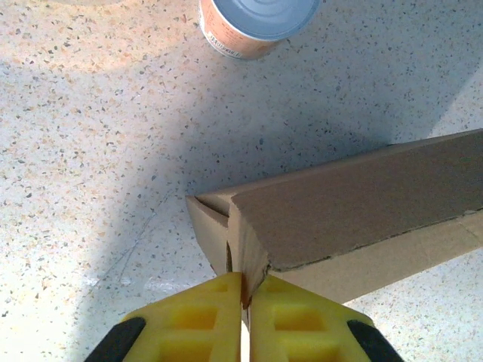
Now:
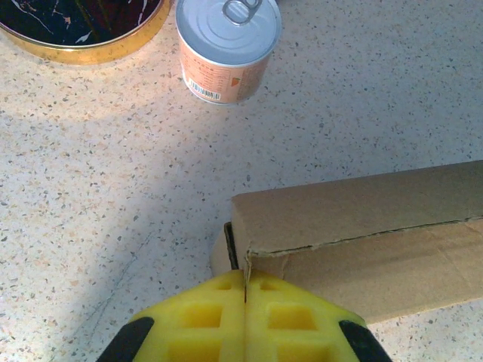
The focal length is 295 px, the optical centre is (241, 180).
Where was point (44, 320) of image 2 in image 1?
[79, 263]
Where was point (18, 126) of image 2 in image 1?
[18, 75]
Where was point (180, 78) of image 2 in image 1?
[196, 24]
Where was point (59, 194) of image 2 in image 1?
[76, 153]
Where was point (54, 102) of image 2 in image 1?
[55, 48]
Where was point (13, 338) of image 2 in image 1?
[54, 276]
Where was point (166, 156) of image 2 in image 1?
[182, 116]
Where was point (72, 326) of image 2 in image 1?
[103, 268]
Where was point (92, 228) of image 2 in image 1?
[113, 187]
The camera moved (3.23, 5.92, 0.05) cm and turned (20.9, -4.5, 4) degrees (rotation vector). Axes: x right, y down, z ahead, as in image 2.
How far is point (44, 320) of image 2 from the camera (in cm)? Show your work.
Match in image 1: (79, 263)
Lens distortion: small
Without the rotation = (79, 263) rotated by (-20.9, 4.5, -4) degrees = (90, 405)
Shift in y = 405 - 320 = 85 px
Pixels from centre = 405 - 180 = 225 px
Depth = (focal length · move down - pixels from centre · move ahead) / shift = (295 · 5.92 - 225 · 0.05) / 85 = (1746.4 - 11.25) / 85 = 1735.15 / 85 = 20.4 cm
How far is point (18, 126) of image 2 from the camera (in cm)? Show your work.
Match in image 1: (18, 75)
Lens distortion: small
Without the rotation = (18, 75) rotated by (-20.9, 4.5, -4) degrees = (59, 202)
Shift in y = 202 - 126 = 76 px
Pixels from centre = 202 - 180 = 22 px
Depth = (focal length · move down - pixels from centre · move ahead) / shift = (295 · 5.92 - 22 · 0.05) / 76 = (1746.4 - 1.1) / 76 = 1745.3 / 76 = 23.0 cm
